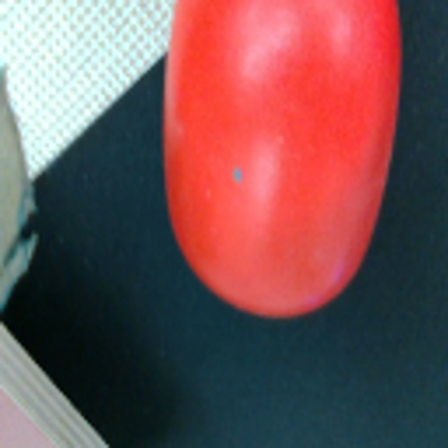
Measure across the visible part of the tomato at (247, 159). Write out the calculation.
Physical size ≈ 4.7 cm
Opposite edges: (166, 159), (386, 159)
Size in the image = 386 − 166 = 220 px
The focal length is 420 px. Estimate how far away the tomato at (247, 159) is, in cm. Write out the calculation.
Distance from the camera = focal length × physical size ÷ size in the image = 420 × 4.7 ÷ 220 = 9.0 cm
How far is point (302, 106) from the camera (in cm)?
8.0
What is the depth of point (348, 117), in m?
0.082
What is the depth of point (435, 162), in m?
0.132
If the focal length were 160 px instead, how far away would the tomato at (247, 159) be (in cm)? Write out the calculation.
Distance from the camera = focal length × physical size ÷ size in the image = 160 × 4.7 ÷ 220 = 3.4 cm
